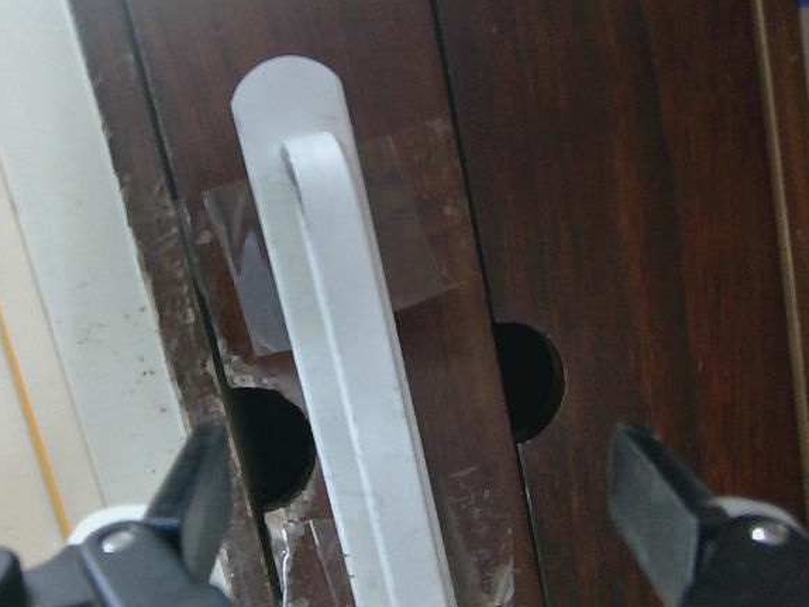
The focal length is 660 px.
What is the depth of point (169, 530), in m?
0.11
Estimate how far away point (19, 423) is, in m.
0.18
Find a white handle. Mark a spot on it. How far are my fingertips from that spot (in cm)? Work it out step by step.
Where the fingertips would meet: pixel (416, 426), depth: about 15.9 cm
White handle: pixel (291, 113), depth: about 16.5 cm
Ahead = object depth - fingertip depth = 16.5 - 15.9 = 0.6 cm
Right of the fingertips: about -3.1 cm
Down from the fingertips: about -7.7 cm
Distance = sqrt(ahead^2 + right^2 + down^2) = sqrt(0.6^2 + (-3.1)^2 + (-7.7)^2) = 8.3 cm
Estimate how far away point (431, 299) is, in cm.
19.3
